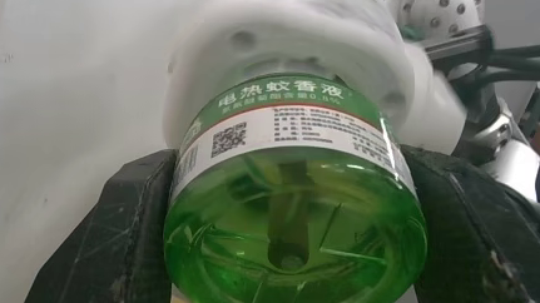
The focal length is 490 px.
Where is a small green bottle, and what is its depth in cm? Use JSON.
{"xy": [296, 225], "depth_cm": 7.6}
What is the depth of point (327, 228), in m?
0.076
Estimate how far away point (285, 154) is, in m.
0.070
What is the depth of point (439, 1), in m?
0.252
